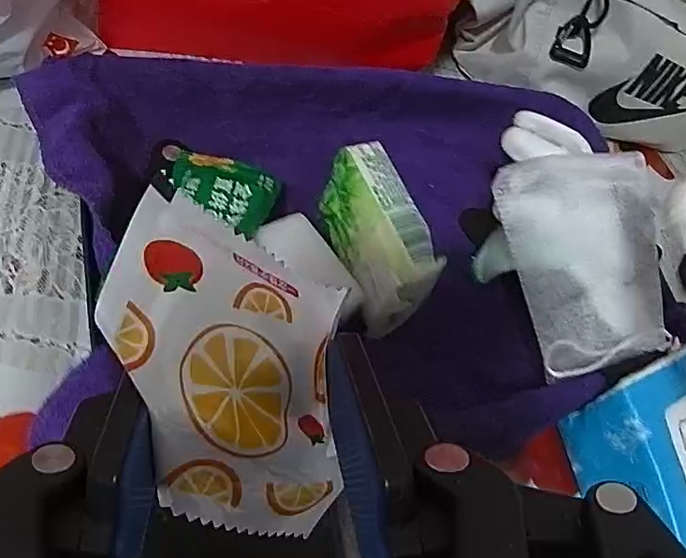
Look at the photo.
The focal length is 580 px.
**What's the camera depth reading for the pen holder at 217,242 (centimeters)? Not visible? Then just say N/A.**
N/A

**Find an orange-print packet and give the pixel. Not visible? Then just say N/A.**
227,367

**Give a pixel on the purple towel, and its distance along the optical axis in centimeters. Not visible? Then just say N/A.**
275,117, 31.1 centimetres

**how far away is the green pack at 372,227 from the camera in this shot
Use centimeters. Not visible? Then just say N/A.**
24.2

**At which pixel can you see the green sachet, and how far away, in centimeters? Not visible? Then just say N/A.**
222,189, 24.9 centimetres

